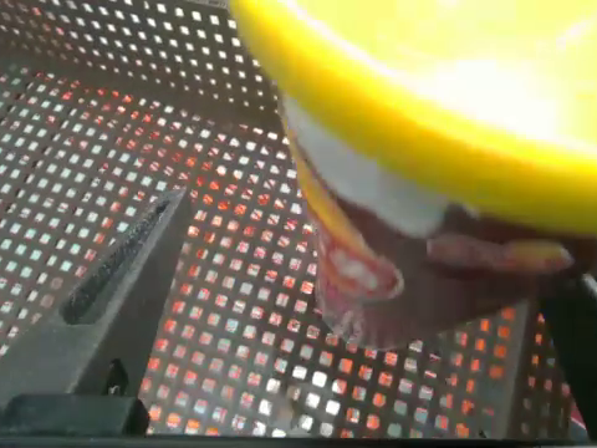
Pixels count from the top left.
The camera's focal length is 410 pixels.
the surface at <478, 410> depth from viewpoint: 20.1 centimetres
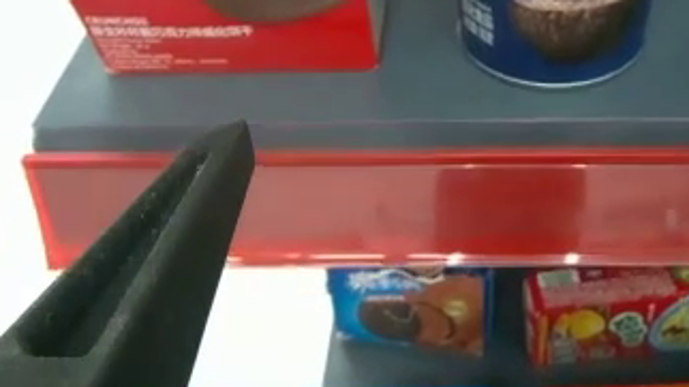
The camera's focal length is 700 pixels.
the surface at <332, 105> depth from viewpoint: 23.3 centimetres
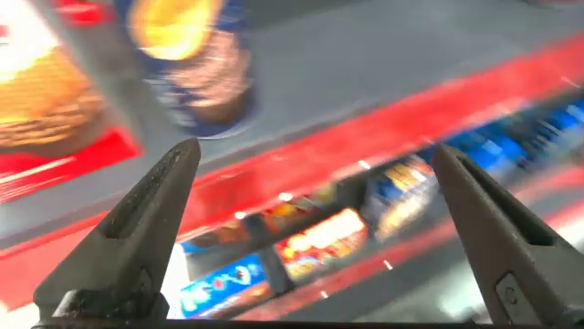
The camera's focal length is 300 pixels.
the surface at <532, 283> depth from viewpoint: 7.1 centimetres
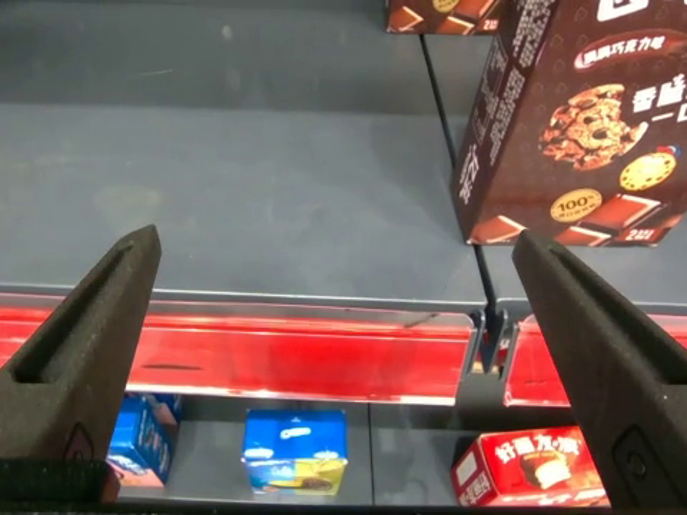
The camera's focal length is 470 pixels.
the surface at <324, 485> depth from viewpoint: 50.0 centimetres
